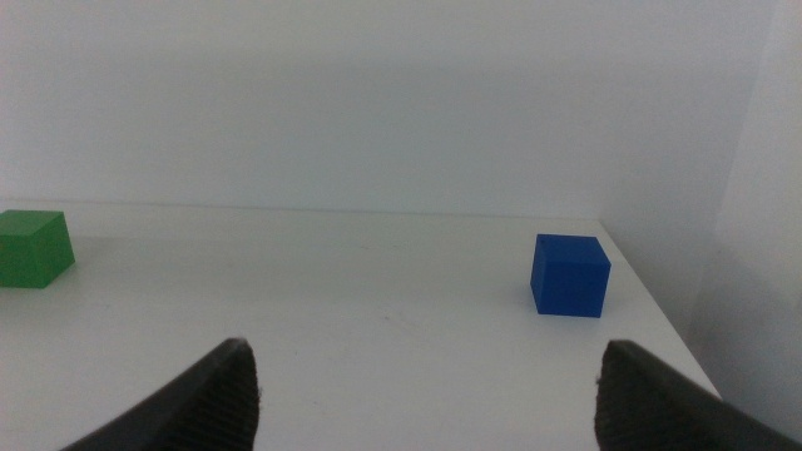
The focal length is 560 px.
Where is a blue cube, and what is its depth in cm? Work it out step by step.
Location: (572, 262)
Edge pixels: (567, 315), (573, 235)
Span in the image = √((573 − 567)² + (315 − 235)²) = 80 px
Actual span ≈ 7.2 cm
Depth = focal length × actual span ÷ span in the image = 560 × 7.2 ÷ 80 = 50.4 cm
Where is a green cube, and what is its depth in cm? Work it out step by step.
Location: (38, 257)
Edge pixels: (37, 211), (37, 287)
Span in the image = 287 − 211 = 76 px
Actual span ≈ 7.1 cm
Depth = focal length × actual span ÷ span in the image = 560 × 7.1 ÷ 76 = 52.3 cm
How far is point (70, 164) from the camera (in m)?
0.672
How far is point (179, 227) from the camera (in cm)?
62.2
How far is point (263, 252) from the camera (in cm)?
57.4
